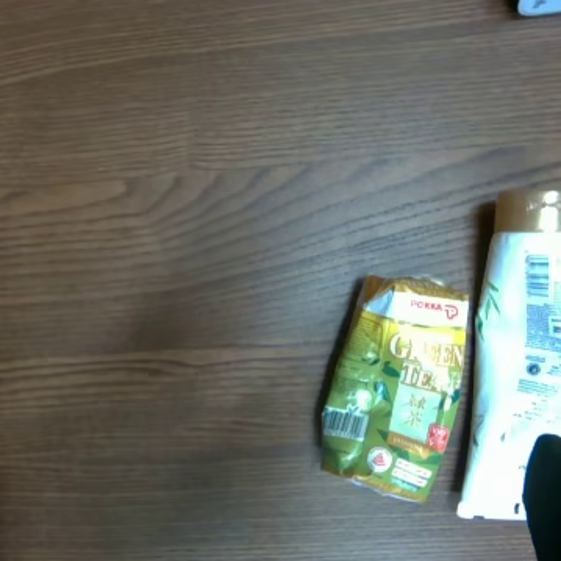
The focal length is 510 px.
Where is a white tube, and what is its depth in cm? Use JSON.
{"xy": [527, 360], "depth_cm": 31.0}
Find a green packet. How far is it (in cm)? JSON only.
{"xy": [389, 413], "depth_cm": 31.6}
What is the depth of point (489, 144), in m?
0.352
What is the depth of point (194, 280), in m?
0.359
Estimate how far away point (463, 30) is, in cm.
35.8
